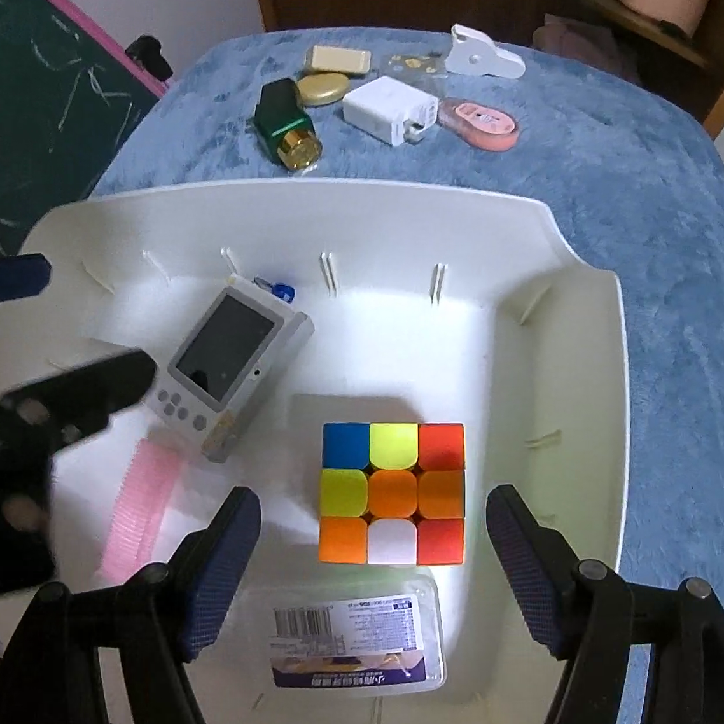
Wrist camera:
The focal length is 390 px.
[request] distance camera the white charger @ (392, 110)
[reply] ~23.1 cm
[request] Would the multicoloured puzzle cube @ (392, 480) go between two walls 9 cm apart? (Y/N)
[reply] Y
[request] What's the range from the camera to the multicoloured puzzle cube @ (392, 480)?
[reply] ~13.9 cm
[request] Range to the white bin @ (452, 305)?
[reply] ~21.1 cm
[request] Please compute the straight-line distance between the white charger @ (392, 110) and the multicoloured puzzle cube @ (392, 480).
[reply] ~25.1 cm
